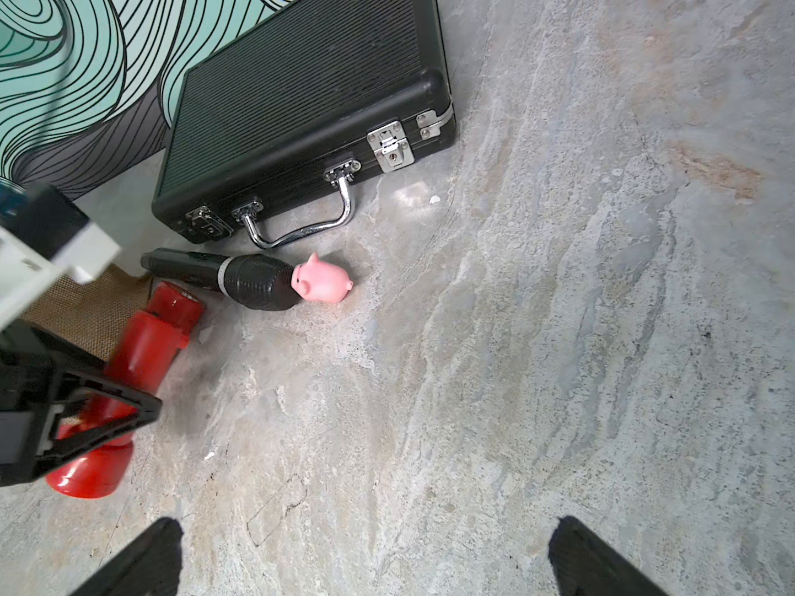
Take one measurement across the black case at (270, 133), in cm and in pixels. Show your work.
True size ~ 29.4 cm
Edges: (152, 204), (440, 32)
Size in pixels = sqrt((440 - 152)**2 + (204 - 32)**2) = 335 px
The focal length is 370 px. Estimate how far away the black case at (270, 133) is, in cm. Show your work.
Depth = focal length * true size / size in pixels = 370 * 29.4 / 335 = 32.5 cm
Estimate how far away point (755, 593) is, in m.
0.16
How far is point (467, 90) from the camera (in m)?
0.33
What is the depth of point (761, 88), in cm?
22.7
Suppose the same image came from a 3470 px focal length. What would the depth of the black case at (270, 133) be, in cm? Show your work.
Depth = focal length * true size / size in pixels = 3470 * 29.4 / 335 = 304.5 cm
